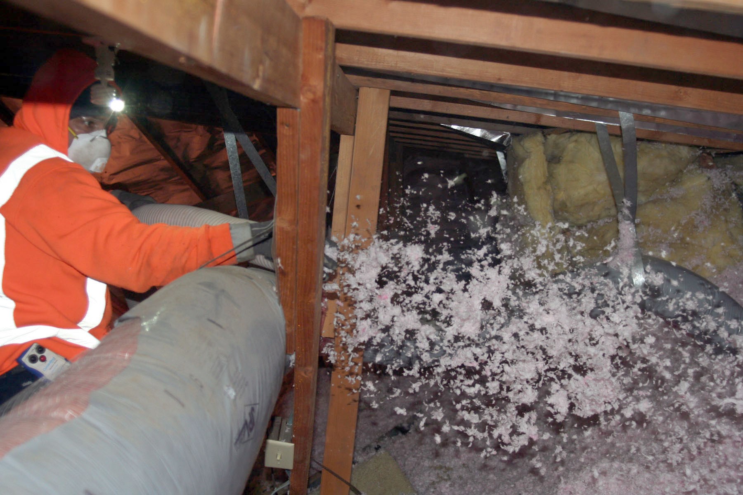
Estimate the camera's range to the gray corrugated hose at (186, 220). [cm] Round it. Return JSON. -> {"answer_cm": 121}
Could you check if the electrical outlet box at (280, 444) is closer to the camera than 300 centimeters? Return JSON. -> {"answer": true}
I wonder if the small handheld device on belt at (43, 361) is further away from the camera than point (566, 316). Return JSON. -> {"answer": false}
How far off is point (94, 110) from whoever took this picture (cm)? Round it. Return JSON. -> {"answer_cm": 106}
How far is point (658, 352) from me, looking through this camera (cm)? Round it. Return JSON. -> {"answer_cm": 150}
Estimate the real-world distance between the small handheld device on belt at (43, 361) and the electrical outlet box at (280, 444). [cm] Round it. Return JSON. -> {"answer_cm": 61}
